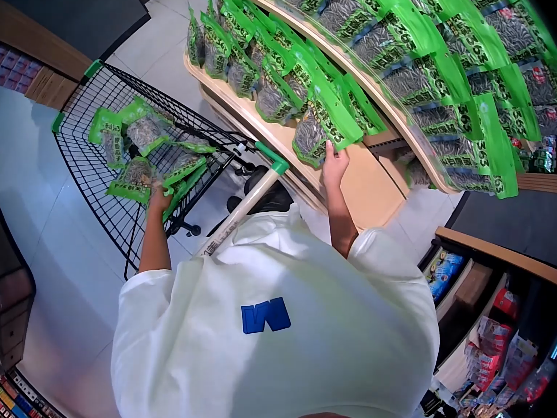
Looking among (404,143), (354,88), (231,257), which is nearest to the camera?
(231,257)

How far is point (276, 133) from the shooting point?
0.761 m

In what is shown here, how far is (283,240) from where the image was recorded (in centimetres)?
39.4

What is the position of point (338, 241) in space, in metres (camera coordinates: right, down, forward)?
(0.136, 0.072, 0.488)

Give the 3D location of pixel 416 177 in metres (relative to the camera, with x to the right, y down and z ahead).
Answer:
(0.522, -0.112, 0.722)

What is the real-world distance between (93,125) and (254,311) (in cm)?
106.8

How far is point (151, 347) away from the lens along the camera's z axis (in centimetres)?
17.8

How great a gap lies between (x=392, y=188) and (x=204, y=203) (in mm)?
1038

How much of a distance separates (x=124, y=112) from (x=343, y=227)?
0.964 meters

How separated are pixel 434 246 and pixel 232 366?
2048 mm

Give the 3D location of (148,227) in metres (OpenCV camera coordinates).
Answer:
(-0.307, 0.046, 0.468)

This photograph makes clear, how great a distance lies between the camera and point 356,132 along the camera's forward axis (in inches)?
18.35

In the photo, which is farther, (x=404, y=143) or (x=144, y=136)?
(x=144, y=136)

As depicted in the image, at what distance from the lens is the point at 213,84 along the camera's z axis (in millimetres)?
660

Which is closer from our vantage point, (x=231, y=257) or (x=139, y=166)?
(x=231, y=257)

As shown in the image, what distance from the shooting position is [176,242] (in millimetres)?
1234

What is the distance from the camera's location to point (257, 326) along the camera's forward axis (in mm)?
222

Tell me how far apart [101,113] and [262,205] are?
2.710 feet

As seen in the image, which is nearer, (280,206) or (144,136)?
(280,206)

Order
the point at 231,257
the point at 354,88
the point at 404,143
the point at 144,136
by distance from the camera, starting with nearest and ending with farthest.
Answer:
the point at 231,257, the point at 354,88, the point at 404,143, the point at 144,136

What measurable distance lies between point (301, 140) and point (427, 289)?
511mm

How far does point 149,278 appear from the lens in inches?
12.65

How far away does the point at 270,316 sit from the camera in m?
0.234
